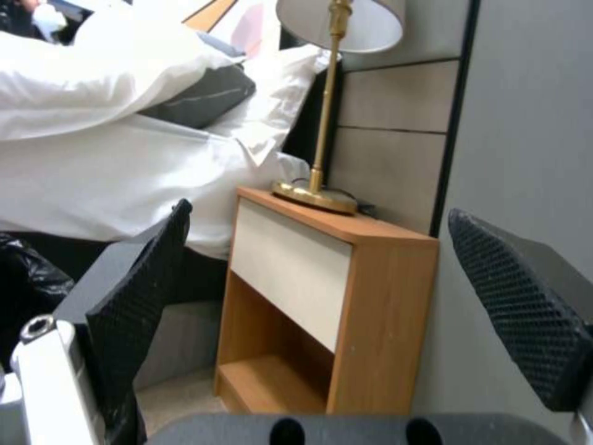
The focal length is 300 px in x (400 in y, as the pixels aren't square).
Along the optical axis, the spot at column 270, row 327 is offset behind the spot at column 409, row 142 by 14cm.
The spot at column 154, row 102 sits 67cm from the camera.
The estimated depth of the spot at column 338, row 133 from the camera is 93cm.
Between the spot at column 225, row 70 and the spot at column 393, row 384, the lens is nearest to the spot at column 393, row 384.
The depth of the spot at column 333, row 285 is 51cm.
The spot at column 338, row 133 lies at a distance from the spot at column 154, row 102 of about 52cm.
